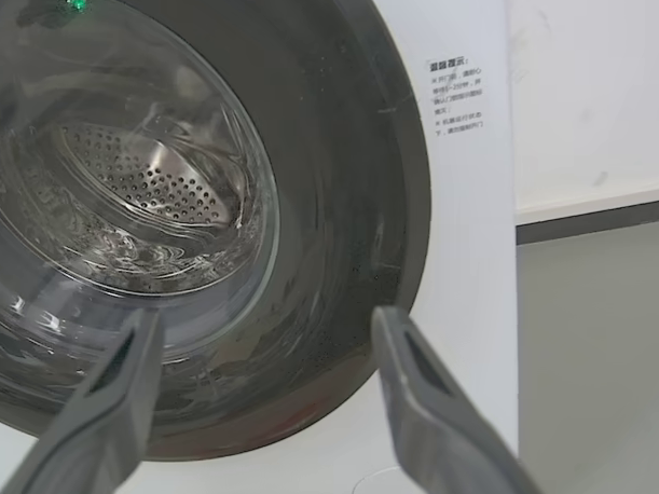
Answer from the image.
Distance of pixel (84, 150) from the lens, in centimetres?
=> about 42.3 cm
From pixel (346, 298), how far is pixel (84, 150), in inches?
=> about 9.6 in
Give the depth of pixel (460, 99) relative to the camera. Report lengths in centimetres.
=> about 35.6 cm
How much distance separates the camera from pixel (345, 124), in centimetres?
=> about 32.5 cm
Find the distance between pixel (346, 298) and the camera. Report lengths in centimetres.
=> about 38.9 cm
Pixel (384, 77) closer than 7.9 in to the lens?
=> no
